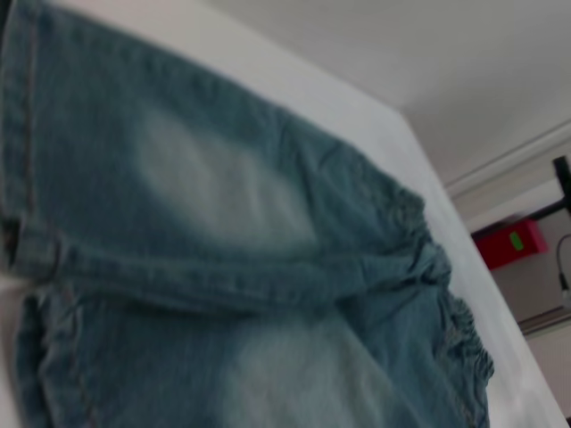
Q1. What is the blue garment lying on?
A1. A white surface

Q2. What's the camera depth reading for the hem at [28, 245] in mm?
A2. 217 millimeters

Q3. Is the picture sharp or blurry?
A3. Rather blurry

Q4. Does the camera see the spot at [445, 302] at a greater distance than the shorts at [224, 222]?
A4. yes

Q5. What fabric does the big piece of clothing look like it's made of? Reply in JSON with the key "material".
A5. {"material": "denim"}

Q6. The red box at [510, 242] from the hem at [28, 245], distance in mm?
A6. 2624 millimeters

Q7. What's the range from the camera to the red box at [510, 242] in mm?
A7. 2559 millimeters

